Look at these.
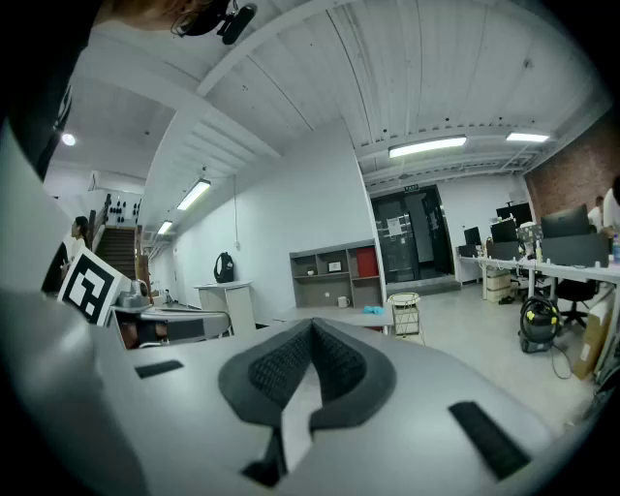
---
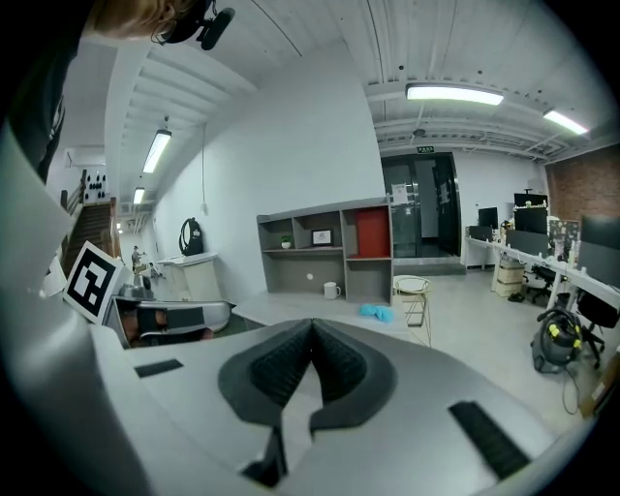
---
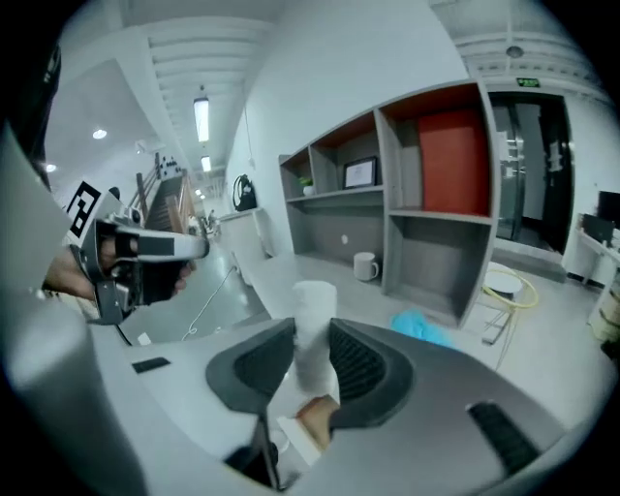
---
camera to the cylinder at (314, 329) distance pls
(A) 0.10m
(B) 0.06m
A

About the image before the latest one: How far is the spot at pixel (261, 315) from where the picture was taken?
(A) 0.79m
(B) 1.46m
A

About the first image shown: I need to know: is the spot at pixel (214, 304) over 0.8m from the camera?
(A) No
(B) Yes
B

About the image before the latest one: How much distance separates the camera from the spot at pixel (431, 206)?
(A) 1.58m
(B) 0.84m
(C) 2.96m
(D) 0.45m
C

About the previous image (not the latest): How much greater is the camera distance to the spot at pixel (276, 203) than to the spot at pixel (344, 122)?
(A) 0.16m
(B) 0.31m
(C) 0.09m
B

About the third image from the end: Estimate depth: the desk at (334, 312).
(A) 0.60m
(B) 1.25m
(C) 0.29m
B

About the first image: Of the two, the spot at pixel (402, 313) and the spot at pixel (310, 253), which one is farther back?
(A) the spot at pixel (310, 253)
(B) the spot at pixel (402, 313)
B

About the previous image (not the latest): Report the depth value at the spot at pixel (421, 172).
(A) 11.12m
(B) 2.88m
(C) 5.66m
B

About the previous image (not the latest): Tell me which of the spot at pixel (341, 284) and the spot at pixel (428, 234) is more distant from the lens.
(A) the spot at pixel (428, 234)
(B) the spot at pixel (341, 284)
A

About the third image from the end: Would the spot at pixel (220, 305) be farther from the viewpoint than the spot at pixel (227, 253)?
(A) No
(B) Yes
A

